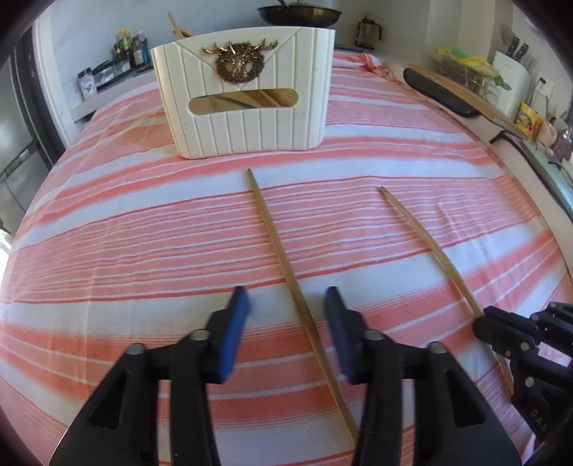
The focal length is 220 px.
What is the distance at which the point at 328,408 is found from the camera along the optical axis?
87mm

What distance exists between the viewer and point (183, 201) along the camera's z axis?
0.551ft

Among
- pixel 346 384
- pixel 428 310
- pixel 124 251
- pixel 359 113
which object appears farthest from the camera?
pixel 359 113

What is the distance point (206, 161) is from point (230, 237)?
9.8cm

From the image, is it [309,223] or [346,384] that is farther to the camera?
[309,223]

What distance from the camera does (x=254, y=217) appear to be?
0.158 m

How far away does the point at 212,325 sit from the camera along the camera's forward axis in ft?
0.276

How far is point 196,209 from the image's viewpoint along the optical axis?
0.163 m

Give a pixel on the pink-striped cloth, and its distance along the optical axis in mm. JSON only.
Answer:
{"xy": [143, 229], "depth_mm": 151}

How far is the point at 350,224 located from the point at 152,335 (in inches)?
5.97

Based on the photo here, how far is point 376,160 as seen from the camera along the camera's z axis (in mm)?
204

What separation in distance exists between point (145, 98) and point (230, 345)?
1.844 feet

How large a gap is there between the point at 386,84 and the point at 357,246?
50.8cm

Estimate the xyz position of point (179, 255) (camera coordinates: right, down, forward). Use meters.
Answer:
(-0.072, 0.012, 0.139)

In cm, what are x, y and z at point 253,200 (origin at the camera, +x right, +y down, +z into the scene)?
(-2.4, -2.8, 16.8)

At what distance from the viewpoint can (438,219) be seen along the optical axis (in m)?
0.161

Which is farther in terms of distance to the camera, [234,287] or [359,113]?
[359,113]

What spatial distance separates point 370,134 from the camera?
9.38 inches

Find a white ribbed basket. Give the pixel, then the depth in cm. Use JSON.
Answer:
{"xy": [247, 107], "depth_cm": 16.7}
